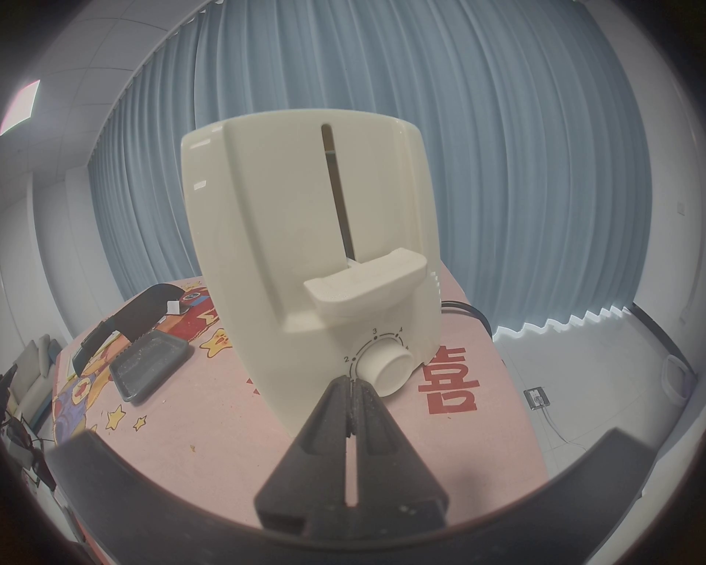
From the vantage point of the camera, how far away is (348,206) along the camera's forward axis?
74 mm

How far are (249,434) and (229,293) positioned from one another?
10.6 centimetres

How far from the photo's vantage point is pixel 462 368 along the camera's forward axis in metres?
0.121

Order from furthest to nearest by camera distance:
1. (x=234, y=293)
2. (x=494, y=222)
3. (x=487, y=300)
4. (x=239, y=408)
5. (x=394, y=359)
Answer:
1. (x=487, y=300)
2. (x=494, y=222)
3. (x=239, y=408)
4. (x=394, y=359)
5. (x=234, y=293)

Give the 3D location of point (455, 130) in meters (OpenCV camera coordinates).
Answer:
(0.449, -0.672, 0.635)

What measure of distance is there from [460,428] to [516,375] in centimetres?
112.7

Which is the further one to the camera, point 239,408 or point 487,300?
point 487,300

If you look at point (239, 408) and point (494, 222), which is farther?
point (494, 222)

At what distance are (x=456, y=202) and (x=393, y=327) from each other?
0.911 m

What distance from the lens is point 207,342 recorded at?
19.9 cm

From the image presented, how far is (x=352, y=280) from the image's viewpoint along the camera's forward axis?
7.2 centimetres

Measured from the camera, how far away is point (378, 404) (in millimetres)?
68

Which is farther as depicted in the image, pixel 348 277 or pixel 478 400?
pixel 478 400

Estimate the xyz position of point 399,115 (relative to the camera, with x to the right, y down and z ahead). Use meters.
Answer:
(0.201, -0.736, 0.661)

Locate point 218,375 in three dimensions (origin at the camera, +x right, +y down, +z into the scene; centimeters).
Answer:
(-12.9, 8.8, 14.8)

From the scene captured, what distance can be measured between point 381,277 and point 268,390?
7.4cm

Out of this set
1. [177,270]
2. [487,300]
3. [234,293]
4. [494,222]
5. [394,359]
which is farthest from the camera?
[177,270]

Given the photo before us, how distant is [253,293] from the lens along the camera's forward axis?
0.215ft

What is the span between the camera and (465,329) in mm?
156

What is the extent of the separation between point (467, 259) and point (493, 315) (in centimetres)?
41.5

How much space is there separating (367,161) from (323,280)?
5.4cm

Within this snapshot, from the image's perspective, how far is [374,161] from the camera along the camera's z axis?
7.5 cm

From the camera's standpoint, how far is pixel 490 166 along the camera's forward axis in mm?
670
